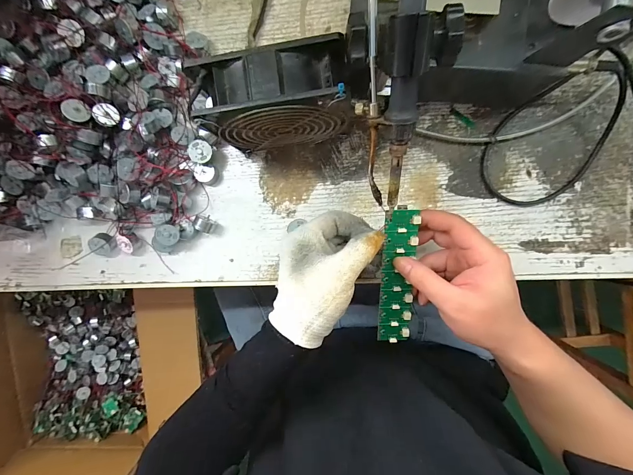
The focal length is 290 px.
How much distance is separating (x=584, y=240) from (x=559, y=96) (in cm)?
15.1

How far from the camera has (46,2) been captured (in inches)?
12.01

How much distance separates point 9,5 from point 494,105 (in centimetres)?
54.2

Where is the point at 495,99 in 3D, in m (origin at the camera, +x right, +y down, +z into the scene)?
(0.188, -0.145, 0.306)

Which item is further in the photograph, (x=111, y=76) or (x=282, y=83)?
(x=111, y=76)

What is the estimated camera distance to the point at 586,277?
11.92 inches

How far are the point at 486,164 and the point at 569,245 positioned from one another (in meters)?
0.12

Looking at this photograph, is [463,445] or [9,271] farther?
[9,271]

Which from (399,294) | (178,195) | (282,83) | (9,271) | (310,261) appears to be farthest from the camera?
(9,271)

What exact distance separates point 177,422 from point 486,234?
37.3 cm

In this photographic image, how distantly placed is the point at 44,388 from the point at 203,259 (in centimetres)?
57.5

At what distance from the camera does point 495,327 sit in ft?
0.77

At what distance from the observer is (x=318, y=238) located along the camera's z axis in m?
0.25

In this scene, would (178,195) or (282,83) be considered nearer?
(282,83)

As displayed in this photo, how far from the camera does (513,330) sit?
23.3cm

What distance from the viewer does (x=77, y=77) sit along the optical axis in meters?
0.30

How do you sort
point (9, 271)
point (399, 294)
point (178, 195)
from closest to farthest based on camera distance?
point (399, 294)
point (178, 195)
point (9, 271)

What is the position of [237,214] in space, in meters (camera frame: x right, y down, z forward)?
(-0.091, -0.027, 0.336)

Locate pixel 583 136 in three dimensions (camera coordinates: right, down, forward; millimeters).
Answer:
(276, -104, 301)

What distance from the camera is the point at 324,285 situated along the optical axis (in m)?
0.23

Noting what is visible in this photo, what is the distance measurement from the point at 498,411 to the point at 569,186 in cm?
28.0

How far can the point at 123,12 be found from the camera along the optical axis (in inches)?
12.21

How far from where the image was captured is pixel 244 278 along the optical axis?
337 millimetres
